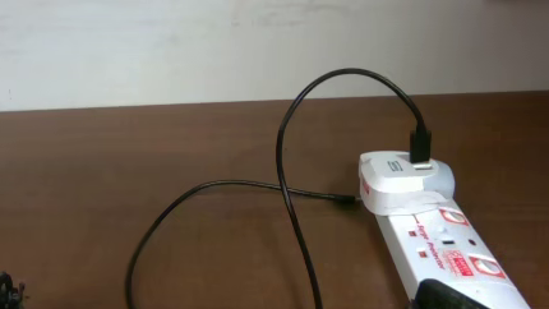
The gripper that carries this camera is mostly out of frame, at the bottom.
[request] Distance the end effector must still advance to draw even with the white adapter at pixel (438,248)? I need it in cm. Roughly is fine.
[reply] Estimated 17 centimeters.
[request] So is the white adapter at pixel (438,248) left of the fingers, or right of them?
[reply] I'm going with right.
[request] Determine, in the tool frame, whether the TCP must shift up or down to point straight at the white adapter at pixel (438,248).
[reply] The gripper should go down.
